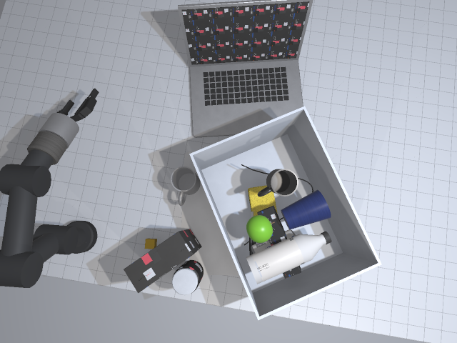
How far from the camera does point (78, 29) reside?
1018 mm

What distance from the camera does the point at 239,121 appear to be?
952 mm

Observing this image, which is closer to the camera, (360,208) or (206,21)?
(206,21)

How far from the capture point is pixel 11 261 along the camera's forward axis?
0.605m

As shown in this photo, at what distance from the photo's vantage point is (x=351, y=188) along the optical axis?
929mm

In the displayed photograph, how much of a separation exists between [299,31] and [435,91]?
486 millimetres

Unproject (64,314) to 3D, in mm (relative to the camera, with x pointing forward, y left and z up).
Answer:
(1517, 809, -704)

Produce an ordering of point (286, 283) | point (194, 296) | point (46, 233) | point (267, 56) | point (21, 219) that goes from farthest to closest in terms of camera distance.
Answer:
point (267, 56)
point (194, 296)
point (286, 283)
point (46, 233)
point (21, 219)

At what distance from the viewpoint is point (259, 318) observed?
666 millimetres

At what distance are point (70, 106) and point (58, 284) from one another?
1074 mm

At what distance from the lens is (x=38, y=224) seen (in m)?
0.920

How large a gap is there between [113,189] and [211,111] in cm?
38.3

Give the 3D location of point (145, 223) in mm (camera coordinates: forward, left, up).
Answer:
(918, 249, -155)

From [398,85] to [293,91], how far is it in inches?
13.32

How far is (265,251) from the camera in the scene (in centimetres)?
75.6

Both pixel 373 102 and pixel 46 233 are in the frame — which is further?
pixel 373 102

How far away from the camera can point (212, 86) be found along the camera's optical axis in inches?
38.16

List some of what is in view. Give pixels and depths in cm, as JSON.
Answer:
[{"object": "box", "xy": [162, 259], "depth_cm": 69.8}, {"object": "jar", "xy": [187, 277], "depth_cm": 75.0}]
